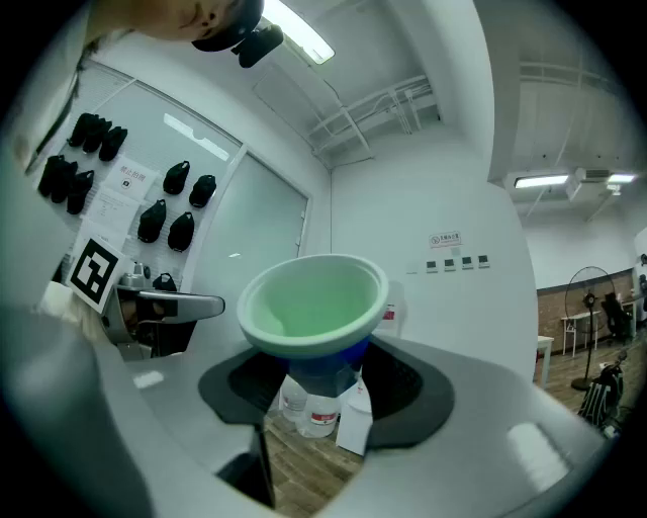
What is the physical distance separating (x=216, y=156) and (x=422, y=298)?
2.095 meters

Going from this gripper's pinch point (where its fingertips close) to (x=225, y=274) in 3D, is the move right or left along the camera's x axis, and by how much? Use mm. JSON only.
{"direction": "left", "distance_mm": 754}

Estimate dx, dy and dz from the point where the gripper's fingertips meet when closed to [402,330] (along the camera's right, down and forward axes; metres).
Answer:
(0.641, 0.527, 0.973)

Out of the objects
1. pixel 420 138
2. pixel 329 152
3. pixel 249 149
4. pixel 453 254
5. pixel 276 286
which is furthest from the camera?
pixel 329 152

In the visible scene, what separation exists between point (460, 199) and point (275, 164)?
191.1 cm

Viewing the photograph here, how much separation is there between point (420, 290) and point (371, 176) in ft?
4.960

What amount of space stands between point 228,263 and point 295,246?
28.59 inches

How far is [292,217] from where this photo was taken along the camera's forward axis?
5.466 ft

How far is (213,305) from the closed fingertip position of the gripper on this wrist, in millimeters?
141

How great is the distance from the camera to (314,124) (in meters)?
1.951

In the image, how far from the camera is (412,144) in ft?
5.112

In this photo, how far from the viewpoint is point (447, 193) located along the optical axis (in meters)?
1.167

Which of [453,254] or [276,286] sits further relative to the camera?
[453,254]

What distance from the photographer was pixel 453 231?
1.060m

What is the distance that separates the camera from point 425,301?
1.053m

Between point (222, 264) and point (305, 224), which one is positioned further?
point (305, 224)

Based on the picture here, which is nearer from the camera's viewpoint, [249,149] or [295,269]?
[295,269]

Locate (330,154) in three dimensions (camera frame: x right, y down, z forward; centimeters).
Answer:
(11.6, -189.0, 247.0)

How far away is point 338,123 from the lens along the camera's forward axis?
73.51 inches

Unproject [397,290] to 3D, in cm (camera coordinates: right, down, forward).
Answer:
(53.0, 23.5, 101.8)

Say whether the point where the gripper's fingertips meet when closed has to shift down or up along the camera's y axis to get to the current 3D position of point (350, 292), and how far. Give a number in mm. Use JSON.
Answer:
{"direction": "up", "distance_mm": 29}

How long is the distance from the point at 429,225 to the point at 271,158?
179.3cm

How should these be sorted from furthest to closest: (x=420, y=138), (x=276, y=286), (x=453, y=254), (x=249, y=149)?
1. (x=420, y=138)
2. (x=249, y=149)
3. (x=453, y=254)
4. (x=276, y=286)

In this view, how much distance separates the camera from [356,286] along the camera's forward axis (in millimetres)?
99

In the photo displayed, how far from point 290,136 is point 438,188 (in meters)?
1.984

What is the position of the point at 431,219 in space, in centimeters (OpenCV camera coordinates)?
(98.4, -35.8, 121.1)

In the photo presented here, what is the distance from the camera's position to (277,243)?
1.478m
